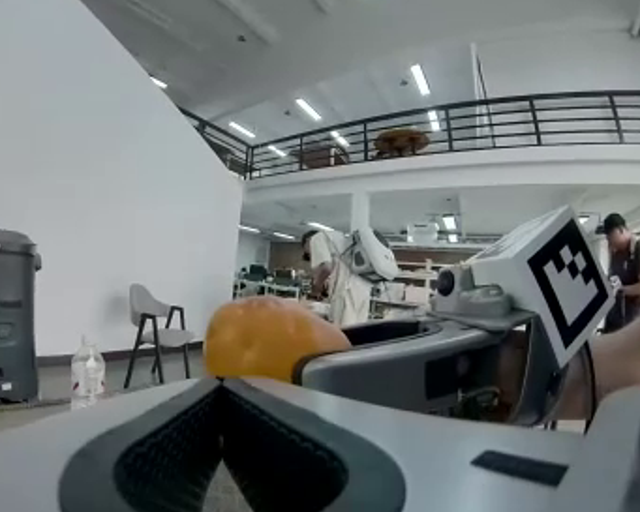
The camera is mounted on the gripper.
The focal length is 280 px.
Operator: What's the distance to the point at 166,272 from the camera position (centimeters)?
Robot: approximately 250.9 cm
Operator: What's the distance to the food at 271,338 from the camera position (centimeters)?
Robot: approximately 14.0 cm
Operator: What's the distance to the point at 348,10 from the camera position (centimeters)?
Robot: approximately 467.8 cm
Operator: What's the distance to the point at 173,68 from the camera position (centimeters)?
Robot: approximately 540.3 cm
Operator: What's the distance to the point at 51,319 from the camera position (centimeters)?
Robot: approximately 147.5 cm
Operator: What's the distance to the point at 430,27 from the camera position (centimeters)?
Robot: approximately 459.5 cm
